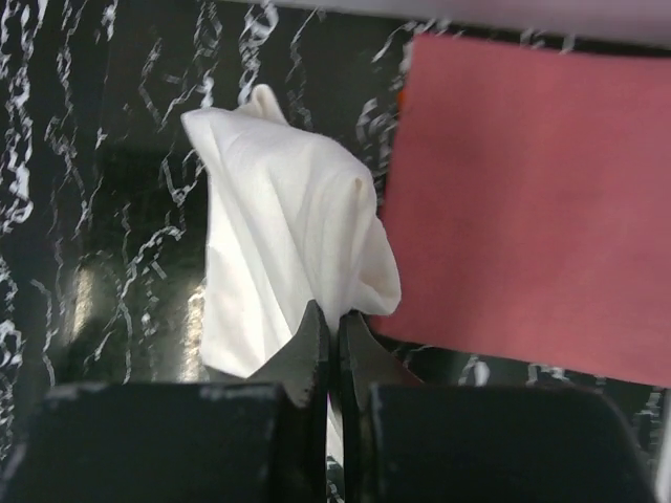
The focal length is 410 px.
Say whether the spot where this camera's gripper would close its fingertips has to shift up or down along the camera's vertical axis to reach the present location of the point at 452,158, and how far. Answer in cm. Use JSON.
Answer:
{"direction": "up", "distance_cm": 8.5}

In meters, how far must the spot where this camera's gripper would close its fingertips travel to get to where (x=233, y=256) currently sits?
0.193

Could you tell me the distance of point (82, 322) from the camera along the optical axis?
365mm

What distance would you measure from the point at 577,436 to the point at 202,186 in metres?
0.356

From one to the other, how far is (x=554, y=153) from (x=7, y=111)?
454mm

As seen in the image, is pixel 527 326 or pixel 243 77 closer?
pixel 527 326

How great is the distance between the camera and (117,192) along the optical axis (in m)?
0.358

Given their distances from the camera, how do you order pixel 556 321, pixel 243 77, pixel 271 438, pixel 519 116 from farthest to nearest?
pixel 243 77 → pixel 556 321 → pixel 519 116 → pixel 271 438

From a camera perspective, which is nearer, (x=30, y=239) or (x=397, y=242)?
(x=397, y=242)

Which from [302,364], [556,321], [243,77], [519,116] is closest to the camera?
[302,364]

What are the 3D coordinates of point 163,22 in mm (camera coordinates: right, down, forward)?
(-152, -201, 349)

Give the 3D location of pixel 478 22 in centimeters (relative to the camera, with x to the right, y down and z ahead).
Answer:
(11.0, -18.6, 32.3)

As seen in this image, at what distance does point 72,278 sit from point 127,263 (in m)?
0.054

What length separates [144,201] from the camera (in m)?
0.357

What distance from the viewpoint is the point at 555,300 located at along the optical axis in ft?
0.948

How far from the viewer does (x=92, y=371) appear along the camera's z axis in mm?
366

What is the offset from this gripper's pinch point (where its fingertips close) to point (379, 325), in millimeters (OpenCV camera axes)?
(30, 31, 150)

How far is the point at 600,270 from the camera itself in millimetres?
285

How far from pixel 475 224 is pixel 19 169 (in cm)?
39.4

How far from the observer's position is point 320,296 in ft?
0.436

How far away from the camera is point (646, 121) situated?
0.880ft

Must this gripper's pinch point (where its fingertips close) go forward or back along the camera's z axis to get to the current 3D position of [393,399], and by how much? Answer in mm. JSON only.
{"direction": "back", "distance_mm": 116}

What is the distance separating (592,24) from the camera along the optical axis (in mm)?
301

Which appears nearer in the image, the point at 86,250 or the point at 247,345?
the point at 247,345

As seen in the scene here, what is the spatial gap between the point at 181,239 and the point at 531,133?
0.935ft

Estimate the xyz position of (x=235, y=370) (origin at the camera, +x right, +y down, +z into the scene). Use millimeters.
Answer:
(-84, 92, 330)

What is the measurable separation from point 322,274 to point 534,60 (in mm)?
233
